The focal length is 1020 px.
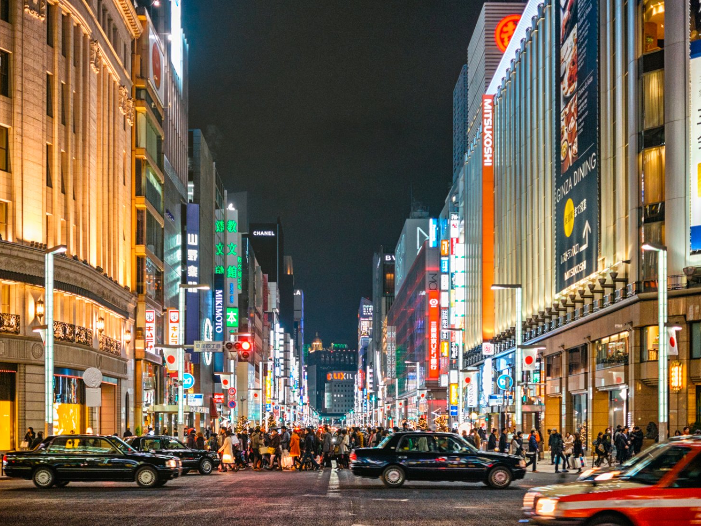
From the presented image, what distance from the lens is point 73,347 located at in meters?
49.7

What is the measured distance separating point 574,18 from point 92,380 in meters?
34.9

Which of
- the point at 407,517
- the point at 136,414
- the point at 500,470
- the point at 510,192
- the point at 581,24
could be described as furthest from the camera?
the point at 510,192

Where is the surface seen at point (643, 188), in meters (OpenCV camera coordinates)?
(12.94, -3.30, 44.87)

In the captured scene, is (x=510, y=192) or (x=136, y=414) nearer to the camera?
(x=136, y=414)

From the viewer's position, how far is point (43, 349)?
4573 cm

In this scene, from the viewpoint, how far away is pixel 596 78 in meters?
51.1

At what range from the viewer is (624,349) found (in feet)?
154

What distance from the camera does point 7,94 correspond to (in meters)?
44.5

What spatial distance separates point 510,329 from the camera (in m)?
78.5

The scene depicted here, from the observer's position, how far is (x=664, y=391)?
3309 cm

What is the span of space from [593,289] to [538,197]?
18070mm

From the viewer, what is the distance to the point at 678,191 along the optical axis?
43052mm

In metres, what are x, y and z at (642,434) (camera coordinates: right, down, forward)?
(10.83, 6.37, 37.72)

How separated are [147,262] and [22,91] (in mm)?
24190

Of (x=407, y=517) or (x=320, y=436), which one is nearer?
(x=407, y=517)

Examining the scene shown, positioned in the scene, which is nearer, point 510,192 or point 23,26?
point 23,26

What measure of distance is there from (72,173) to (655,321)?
94.6ft

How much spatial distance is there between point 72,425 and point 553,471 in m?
24.5

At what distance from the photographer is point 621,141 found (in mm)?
47368

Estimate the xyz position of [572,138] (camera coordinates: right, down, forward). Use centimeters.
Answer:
(1224, -688, 5603)

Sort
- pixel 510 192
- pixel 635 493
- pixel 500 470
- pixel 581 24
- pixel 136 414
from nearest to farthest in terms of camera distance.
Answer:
pixel 635 493 < pixel 500 470 < pixel 581 24 < pixel 136 414 < pixel 510 192

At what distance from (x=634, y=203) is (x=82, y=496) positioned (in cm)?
2946
